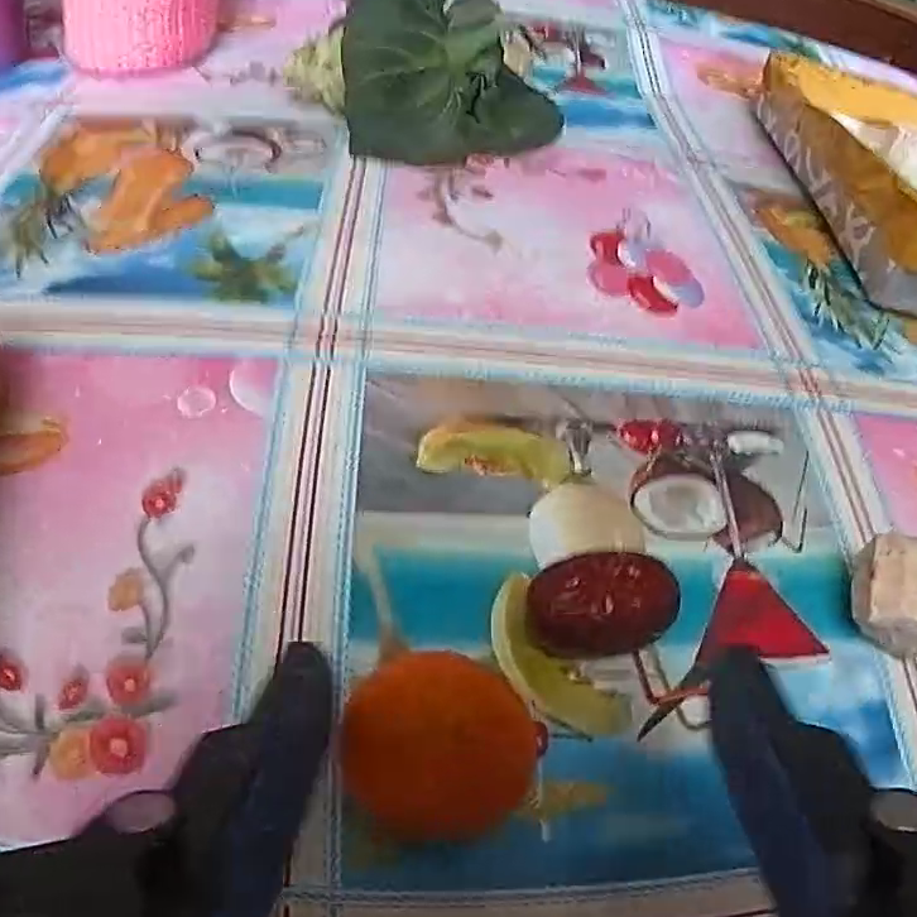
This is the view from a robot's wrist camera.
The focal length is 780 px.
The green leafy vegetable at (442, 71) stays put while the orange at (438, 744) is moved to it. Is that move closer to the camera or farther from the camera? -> farther
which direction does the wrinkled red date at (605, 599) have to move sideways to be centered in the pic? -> left
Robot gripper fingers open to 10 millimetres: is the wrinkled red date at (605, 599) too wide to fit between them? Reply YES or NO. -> YES
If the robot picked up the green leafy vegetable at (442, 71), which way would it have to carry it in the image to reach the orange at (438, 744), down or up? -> down
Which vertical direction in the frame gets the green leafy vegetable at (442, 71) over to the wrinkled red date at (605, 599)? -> down
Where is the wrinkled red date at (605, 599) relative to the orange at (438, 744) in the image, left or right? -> right
